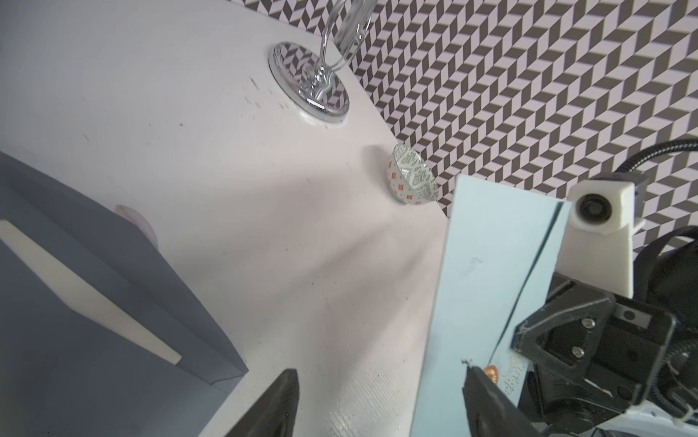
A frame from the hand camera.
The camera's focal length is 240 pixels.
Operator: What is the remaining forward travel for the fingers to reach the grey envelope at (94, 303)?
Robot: The grey envelope at (94, 303) is 65 millimeters ahead.
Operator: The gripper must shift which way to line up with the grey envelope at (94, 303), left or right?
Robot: My answer: left.
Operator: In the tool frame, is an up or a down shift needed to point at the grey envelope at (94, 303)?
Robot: Move the gripper down.
